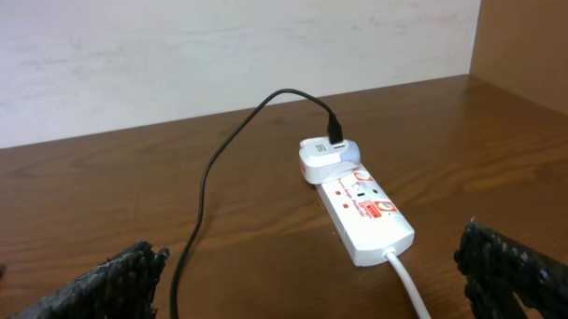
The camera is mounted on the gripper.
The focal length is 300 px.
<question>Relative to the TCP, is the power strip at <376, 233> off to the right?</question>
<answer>Yes</answer>
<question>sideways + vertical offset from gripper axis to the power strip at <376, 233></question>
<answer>Right: 0.075 meters / down: 0.120 meters</answer>
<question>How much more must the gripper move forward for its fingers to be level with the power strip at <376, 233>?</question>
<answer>About 0.156 meters</answer>
